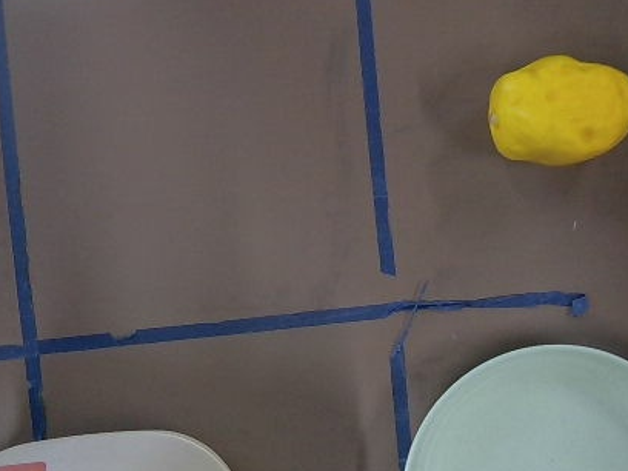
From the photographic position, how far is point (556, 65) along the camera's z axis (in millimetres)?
432

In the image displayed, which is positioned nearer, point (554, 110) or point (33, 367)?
point (554, 110)

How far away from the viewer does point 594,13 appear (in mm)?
482

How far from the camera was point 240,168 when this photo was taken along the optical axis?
1.575 ft

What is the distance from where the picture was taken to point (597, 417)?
0.468 m

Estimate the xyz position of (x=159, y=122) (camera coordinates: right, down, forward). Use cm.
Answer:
(-10.3, -7.5, 48.0)

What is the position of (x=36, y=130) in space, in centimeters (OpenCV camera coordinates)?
(-18.5, -7.0, 48.0)

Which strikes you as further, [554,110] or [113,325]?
[113,325]

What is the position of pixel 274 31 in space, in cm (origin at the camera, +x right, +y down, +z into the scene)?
(-2.6, -13.5, 48.2)

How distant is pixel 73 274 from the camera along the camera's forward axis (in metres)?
0.479

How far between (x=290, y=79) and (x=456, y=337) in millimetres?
207

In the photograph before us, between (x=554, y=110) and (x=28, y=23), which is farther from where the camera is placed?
(x=28, y=23)

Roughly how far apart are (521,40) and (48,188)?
0.331 m

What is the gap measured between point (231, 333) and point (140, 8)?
224 mm

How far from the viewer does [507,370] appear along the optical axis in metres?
0.464

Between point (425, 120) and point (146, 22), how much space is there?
19.6 centimetres

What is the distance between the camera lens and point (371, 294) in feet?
1.571

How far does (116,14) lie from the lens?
0.481 m

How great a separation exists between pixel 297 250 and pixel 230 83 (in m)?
0.119

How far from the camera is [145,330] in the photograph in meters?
0.478

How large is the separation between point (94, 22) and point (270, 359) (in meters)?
0.253
